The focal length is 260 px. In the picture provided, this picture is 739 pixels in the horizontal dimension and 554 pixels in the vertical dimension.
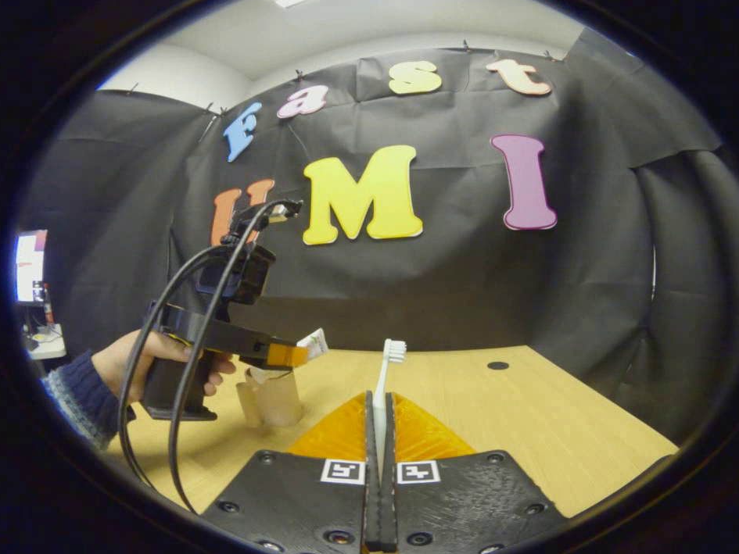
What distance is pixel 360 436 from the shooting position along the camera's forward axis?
91 millimetres

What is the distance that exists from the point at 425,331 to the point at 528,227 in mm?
416

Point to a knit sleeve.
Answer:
(78, 388)

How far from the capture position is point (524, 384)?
0.383m

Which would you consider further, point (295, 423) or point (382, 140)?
point (382, 140)

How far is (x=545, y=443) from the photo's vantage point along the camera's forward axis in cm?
19.6

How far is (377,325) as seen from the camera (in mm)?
692

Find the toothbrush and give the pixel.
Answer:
(381, 411)

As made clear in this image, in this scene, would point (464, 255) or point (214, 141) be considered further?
point (214, 141)

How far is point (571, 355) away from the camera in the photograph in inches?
20.26

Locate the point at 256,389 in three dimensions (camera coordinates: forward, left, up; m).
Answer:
(0.281, 0.154, -0.167)

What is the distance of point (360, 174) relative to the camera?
694mm

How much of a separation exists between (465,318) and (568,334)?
0.315m

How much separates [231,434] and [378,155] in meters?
0.822

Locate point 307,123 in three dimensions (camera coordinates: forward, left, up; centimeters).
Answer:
(77.8, 24.8, 66.8)

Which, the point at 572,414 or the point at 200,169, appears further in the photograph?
the point at 200,169

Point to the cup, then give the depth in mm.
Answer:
(270, 398), 283 mm

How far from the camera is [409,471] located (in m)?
0.060

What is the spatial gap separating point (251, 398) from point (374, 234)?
537 mm

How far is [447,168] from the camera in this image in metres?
0.606
